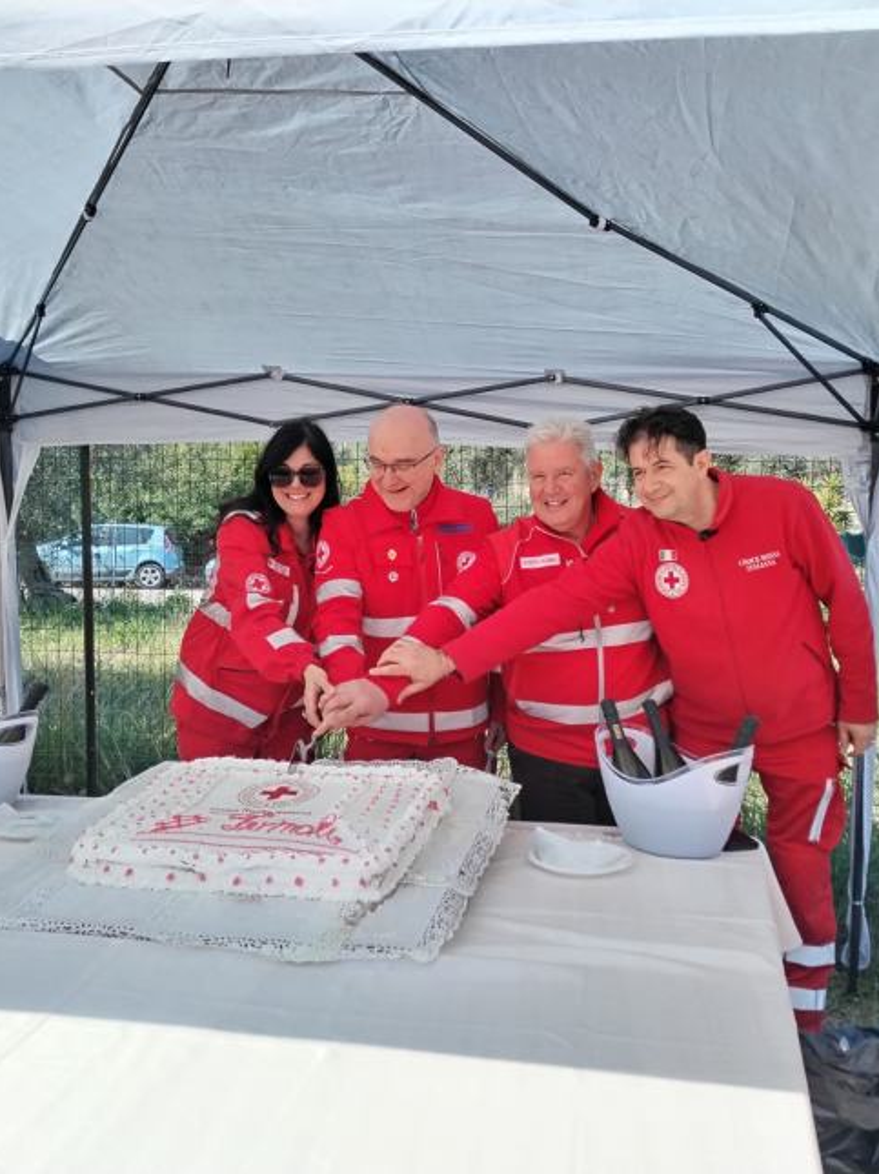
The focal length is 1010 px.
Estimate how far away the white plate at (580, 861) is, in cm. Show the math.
Edges: (530, 864), (633, 858)
Physical size ~ 14.4 cm
Apparent size = sqrt((633 - 530)**2 + (864 - 858)**2) = 103 px
Depth = focal length * physical size / apparent size = 1010 * 14.4 / 103 = 141.2 cm
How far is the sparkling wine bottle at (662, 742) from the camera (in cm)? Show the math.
Edges: (642, 702), (672, 773)
Physical size ~ 11.5 cm
Apparent size = sqrt((672 - 642)**2 + (773 - 702)**2) = 77 px
Depth = focal length * physical size / apparent size = 1010 * 11.5 / 77 = 150.8 cm
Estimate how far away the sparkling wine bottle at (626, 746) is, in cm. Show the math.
Edges: (601, 701), (641, 779)
Physical size ~ 13.2 cm
Apparent size = sqrt((641 - 601)**2 + (779 - 701)**2) = 88 px
Depth = focal length * physical size / apparent size = 1010 * 13.2 / 88 = 151.5 cm
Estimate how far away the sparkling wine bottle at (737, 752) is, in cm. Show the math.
Edges: (747, 715), (736, 784)
Physical size ~ 9.9 cm
Apparent size = sqrt((747 - 736)**2 + (784 - 715)**2) = 70 px
Depth = focal length * physical size / apparent size = 1010 * 9.9 / 70 = 142.8 cm
